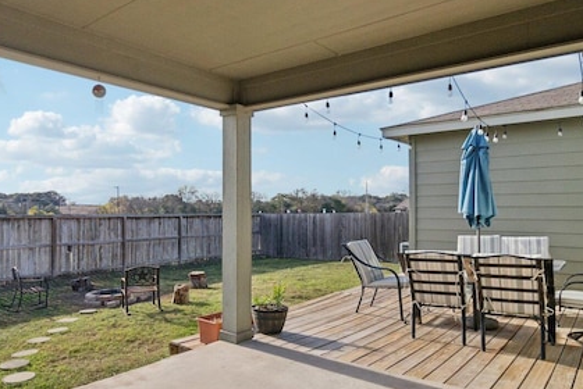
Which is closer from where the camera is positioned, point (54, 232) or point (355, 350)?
point (355, 350)

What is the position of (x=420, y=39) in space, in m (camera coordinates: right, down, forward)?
(0.93, -1.13, 3.34)

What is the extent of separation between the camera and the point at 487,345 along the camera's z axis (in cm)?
429

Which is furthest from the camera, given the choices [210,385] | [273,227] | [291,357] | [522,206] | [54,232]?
[273,227]

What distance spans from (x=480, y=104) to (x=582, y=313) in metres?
3.39

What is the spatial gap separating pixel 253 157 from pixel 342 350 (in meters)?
2.10

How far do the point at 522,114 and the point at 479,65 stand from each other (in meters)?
3.86

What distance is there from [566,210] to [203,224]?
8.38m

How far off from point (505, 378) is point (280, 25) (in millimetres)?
3114

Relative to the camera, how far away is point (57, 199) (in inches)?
390

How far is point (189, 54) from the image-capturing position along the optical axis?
141 inches

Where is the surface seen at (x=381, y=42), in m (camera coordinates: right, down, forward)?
(0.67, -1.16, 3.46)

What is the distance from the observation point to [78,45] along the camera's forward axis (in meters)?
2.97

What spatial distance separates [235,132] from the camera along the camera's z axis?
437 cm

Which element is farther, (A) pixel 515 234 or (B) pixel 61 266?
(B) pixel 61 266

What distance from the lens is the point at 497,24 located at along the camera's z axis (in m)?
3.05

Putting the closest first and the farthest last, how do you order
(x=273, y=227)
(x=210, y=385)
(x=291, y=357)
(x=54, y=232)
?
(x=210, y=385) < (x=291, y=357) < (x=54, y=232) < (x=273, y=227)

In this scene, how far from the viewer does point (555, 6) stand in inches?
113

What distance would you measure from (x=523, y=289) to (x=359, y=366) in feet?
5.36

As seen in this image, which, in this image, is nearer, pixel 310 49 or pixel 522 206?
pixel 310 49

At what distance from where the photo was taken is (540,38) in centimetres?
292

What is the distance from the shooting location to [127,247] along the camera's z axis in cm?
1001

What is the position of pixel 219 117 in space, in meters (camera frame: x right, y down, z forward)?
(-0.76, -0.80, 4.50)
